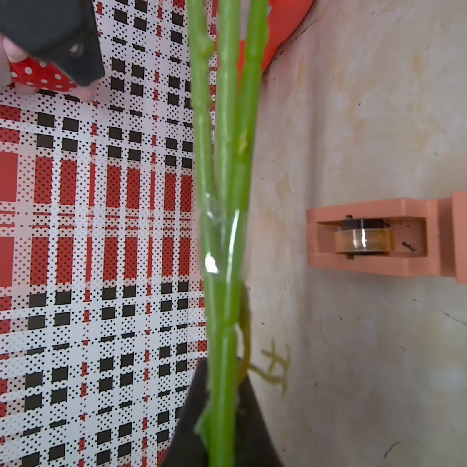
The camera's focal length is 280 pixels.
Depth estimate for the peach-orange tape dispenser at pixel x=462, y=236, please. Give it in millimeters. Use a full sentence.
The estimated depth of the peach-orange tape dispenser from the camera is 137 mm.
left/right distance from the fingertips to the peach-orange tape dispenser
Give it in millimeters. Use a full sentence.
To be in line with the peach-orange tape dispenser, the fingertips should slide 119 mm right.
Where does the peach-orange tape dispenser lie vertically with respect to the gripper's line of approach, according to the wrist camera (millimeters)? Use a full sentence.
Aligning the fingers with the peach-orange tape dispenser, as seen in the wrist camera, takes a vertical move of 17 mm up.
